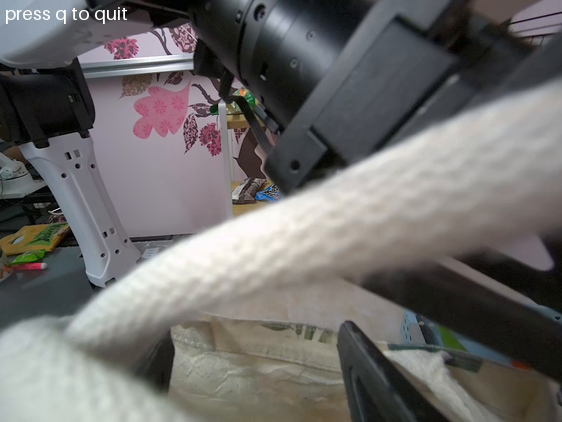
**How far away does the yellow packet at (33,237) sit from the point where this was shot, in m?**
0.630

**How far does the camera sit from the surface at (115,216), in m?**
0.310

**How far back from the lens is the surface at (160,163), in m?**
0.598

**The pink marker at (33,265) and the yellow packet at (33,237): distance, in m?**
0.147

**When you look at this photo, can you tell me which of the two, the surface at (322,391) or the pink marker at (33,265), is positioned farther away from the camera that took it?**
pink marker at (33,265)

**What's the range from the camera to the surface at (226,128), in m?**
0.363

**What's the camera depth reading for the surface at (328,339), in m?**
0.163

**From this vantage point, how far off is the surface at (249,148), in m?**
0.615

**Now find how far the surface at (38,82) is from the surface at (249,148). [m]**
0.436

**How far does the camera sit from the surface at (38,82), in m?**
0.212

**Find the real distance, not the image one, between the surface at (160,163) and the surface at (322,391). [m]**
0.601

